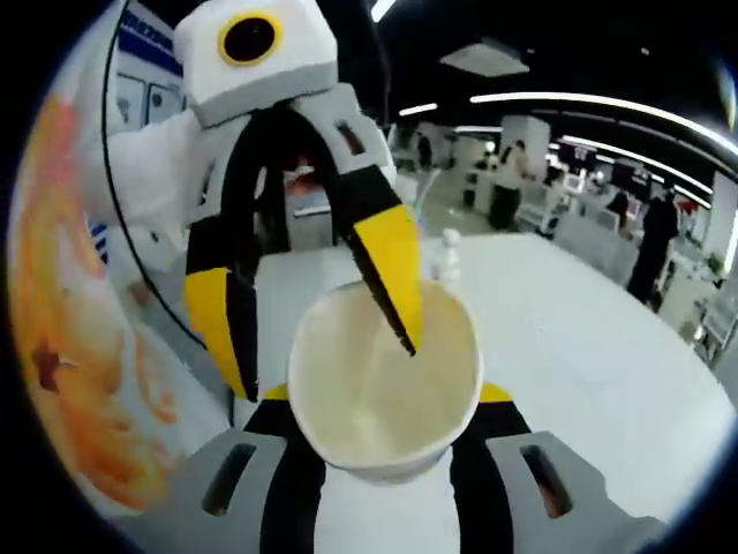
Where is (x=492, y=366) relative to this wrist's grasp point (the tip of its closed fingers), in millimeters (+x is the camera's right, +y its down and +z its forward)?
(182, 109, 240)

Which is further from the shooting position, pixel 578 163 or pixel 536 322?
pixel 578 163

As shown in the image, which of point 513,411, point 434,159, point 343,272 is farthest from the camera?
point 434,159

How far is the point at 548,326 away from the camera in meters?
0.45

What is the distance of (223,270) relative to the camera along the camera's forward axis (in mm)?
78

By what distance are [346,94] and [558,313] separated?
25.14 inches

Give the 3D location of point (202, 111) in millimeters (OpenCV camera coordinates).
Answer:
(-86, -77, 74)

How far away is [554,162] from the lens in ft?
8.77

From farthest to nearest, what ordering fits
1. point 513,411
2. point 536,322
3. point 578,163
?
1. point 578,163
2. point 536,322
3. point 513,411

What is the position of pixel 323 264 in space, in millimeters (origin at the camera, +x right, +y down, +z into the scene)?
(-162, -18, 674)

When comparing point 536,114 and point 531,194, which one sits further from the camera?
point 536,114

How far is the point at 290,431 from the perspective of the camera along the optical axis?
0.06 meters

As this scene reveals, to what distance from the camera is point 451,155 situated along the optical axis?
153.67 inches

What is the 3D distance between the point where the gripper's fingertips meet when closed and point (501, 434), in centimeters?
7.6

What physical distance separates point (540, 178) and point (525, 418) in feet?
10.59

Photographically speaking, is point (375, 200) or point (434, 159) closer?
point (375, 200)

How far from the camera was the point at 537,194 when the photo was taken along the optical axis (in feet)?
7.76

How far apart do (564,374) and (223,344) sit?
1.643 feet

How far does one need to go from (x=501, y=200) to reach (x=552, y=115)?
6.250 feet

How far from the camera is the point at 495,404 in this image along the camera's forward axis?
0.243 feet

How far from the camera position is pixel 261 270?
0.63m

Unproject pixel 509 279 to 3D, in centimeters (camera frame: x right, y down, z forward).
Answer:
(36.4, 2.5, 63.0)

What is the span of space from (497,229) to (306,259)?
3373 millimetres

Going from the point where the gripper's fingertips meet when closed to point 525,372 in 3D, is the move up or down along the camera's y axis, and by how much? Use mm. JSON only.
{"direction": "down", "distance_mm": 123}

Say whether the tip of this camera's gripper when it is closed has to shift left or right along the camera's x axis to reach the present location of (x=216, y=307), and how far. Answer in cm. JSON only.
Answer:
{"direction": "left", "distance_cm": 7.3}

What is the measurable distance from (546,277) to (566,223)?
499mm

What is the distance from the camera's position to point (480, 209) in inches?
147.35
